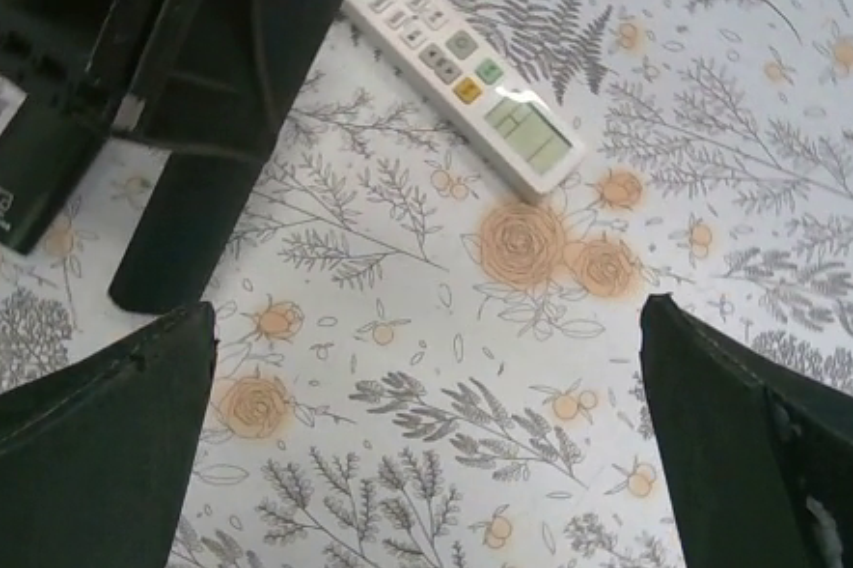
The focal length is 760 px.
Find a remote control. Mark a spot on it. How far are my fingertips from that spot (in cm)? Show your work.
Where the fingertips would meet: pixel (427, 322), depth ≈ 14.9 cm
Remote control: pixel (419, 31), depth ≈ 35.2 cm
Ahead = object depth − fingertip depth = 35.2 − 14.9 = 20.3 cm
Right of the fingertips ≈ -0.6 cm
Down from the fingertips ≈ -10.8 cm
Total distance = √(ahead² + right² + down²) = √(20.3² + (-0.6)² + (-10.8)²) = 23.0 cm
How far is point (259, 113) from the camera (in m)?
0.275
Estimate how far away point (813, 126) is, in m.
0.383
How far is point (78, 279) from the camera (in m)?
0.336
